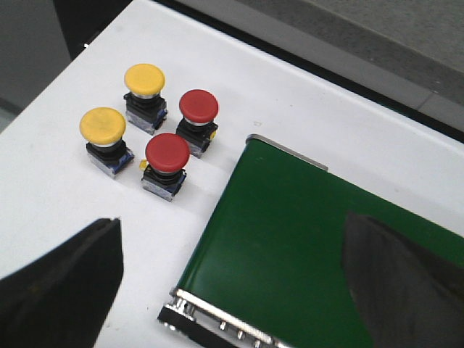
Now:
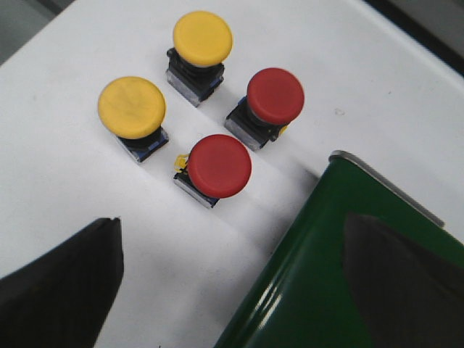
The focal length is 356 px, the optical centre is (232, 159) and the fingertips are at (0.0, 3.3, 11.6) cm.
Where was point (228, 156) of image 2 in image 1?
[171, 143]
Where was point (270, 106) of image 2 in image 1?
[195, 111]
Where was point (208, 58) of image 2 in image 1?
[150, 89]
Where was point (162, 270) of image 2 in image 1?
[142, 251]
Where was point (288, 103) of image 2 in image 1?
[207, 108]
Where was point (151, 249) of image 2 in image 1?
[131, 237]
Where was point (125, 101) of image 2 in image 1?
[97, 122]
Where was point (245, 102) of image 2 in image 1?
[183, 119]
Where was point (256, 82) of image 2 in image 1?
[184, 99]
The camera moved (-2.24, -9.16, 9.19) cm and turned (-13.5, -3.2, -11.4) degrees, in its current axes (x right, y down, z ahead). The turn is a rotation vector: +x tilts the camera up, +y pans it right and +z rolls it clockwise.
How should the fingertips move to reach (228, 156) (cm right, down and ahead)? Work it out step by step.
Match in image 1: (171, 143)
Lens distortion: small
With the camera's turn undone = (171, 143) rotated by (13.5, 3.2, 11.4) degrees = (202, 47)
Disparity in y = 47 - 156 = -109 px
Pixels from centre = 47 - 159 = -112 px
Depth = (focal length * move down - pixels from centre * move ahead) / disparity = (356 * (-9.16) - (-112) * 9.19) / (-109) = (-3260.96 - (-1029.28)) / (-109) = -2231.68 / (-109) = 20.5 cm
Right of the camera = (x - centre x) * depth / focal length = (228 - 232) * 20.5 / 356 = -0.2 cm
Down from the camera = (y - centre y) * depth / focal length = (156 - 159) * 20.5 / 356 = -0.2 cm
From the fingertips = (right, down, depth) - fingertips = (-0.2, -0.2, 20.5) - (0.0, 3.3, 11.6) = (-0.2, -3.5, 8.9) cm
Between the fingers? no
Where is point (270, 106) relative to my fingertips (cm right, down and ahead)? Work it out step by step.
Match in image 1: (195, 111)
Lens distortion: small
With the camera's turn undone = (195, 111) rotated by (13.5, 3.2, 11.4) degrees = (233, 17)
Disparity in y = 17 - 106 = -89 px
Pixels from centre = 17 - 159 = -142 px
Depth = (focal length * move down - pixels from centre * move ahead) / disparity = (356 * (-9.16) - (-142) * 9.19) / (-89) = (-3260.96 - (-1304.98)) / (-89) = -1955.98 / (-89) = 22.0 cm
Right of the camera = (x - centre x) * depth / focal length = (270 - 232) * 22.0 / 356 = 2.3 cm
Down from the camera = (y - centre y) * depth / focal length = (106 - 159) * 22.0 / 356 = -3.3 cm
From the fingertips = (right, down, depth) - fingertips = (2.3, -3.3, 22.0) - (0.0, 3.3, 11.6) = (2.3, -6.6, 10.4) cm
Between the fingers? no
